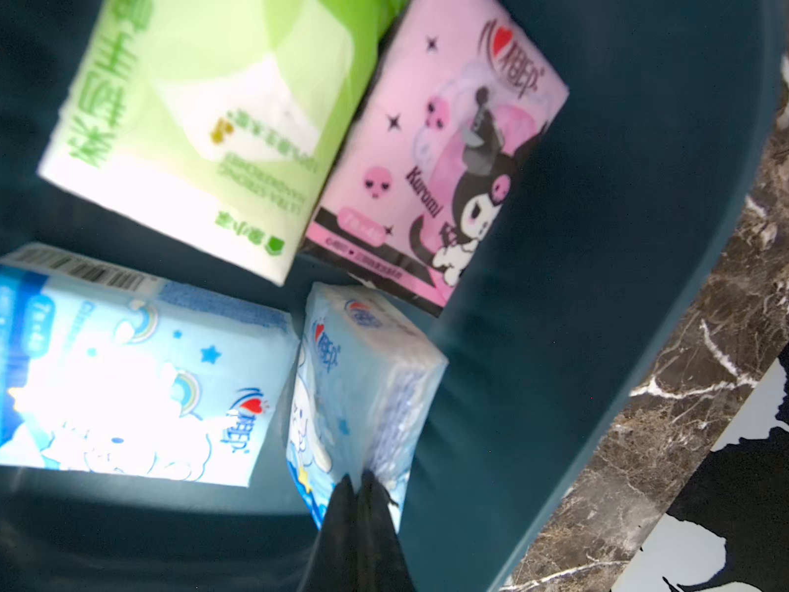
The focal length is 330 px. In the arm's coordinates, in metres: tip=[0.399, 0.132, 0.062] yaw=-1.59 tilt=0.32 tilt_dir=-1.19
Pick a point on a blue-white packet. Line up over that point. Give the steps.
Blue-white packet: at (372, 366)
Spot straight below the gripper: (337, 441)
Gap right in the picture ≈ 0.004 m
Gap up in the picture ≈ 0.037 m
Picture right, in the arm's axes = (cos(yaw), sin(yaw)) = (cos(-1.59), sin(-1.59)) = (-0.019, -1.000)
Picture up, in the arm's axes = (-sin(yaw), cos(yaw)) = (1.000, -0.019)
Move = gap right * picture right + gap up * picture up = 0.004 * (-0.019, -1.000) + 0.037 * (1.000, -0.019) = (0.037, -0.005) m
Goal = tip + move = (0.399, 0.132) + (0.037, -0.005) = (0.436, 0.127) m
Distance to move = sqrt(0.037^2 + (-0.005)^2) = 0.037 m
Already lined up (within 0.02 m)? 0.037 >= 0.02, so no
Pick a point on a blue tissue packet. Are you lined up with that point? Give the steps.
Blue tissue packet: at (131, 373)
Spot straight below the gripper: (337, 441)
Gap right in the picture ≈ -0.055 m
Gap up in the picture ≈ 0.035 m
Picture right, in the arm's axes = (cos(yaw), sin(yaw)) = (cos(-1.59), sin(-1.59)) = (-0.019, -1.000)
Picture up, in the arm's axes = (-sin(yaw), cos(yaw)) = (1.000, -0.019)
Move = gap right * picture right + gap up * picture up = -0.055 * (-0.019, -1.000) + 0.035 * (1.000, -0.019) = (0.036, 0.054) m
Goal = tip + move = (0.399, 0.132) + (0.036, 0.054) = (0.435, 0.186) m
Distance to move = sqrt(0.036^2 + 0.054^2) = 0.065 m
Lined up (within 0.02 m)? 0.065 >= 0.02, so no
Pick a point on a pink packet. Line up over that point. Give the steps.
Pink packet: at (467, 97)
Spot straight below the gripper: (337, 441)
Gap right in the picture ≈ 0.032 m
Gap up in the picture ≈ 0.097 m
Picture right, in the arm's axes = (cos(yaw), sin(yaw)) = (cos(-1.59), sin(-1.59)) = (-0.019, -1.000)
Picture up, in the arm's axes = (-sin(yaw), cos(yaw)) = (1.000, -0.019)
Move = gap right * picture right + gap up * picture up = 0.032 * (-0.019, -1.000) + 0.097 * (1.000, -0.019) = (0.096, -0.034) m
Goal = tip + move = (0.399, 0.132) + (0.096, -0.034) = (0.495, 0.098) m
Distance to move = sqrt(0.096^2 + (-0.034)^2) = 0.102 m
Already lined up (within 0.02 m)? 0.102 >= 0.02, so no
